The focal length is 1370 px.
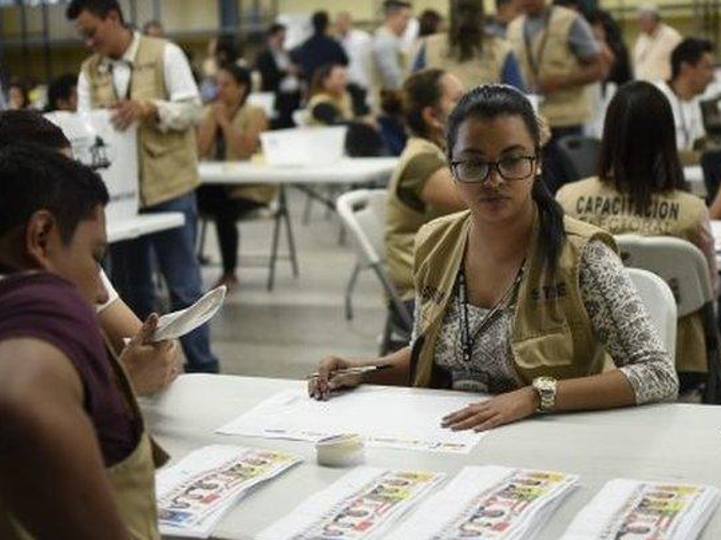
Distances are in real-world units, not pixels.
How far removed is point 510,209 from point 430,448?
58 centimetres

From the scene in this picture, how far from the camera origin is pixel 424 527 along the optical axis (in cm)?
185

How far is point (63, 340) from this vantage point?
1.47m

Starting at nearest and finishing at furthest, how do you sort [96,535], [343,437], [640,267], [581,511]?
[96,535], [581,511], [343,437], [640,267]

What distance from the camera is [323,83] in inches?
434

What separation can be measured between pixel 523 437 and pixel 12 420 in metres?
1.08

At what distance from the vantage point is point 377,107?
1206cm

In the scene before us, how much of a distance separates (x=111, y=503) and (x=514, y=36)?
19.7ft

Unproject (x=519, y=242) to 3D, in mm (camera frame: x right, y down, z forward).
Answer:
(308, -53, 2651)

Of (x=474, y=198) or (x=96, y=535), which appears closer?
(x=96, y=535)

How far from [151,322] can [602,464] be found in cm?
88

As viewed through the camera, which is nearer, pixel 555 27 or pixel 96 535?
pixel 96 535

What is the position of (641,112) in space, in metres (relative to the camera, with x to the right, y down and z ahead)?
(0.79, -0.44, 3.81)

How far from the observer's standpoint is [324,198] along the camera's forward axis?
964 cm

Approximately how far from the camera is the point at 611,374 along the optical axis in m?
2.39

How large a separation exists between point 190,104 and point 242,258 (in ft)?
11.3

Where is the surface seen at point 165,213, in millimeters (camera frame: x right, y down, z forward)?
(-778, -227, 5501)

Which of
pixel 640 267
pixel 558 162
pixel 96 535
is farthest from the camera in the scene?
pixel 558 162

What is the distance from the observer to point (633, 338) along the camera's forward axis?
2.48m

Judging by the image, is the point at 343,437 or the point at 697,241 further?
the point at 697,241

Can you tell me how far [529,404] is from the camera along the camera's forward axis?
234 centimetres

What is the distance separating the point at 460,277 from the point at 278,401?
436mm

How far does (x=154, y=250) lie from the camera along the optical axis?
5867 mm
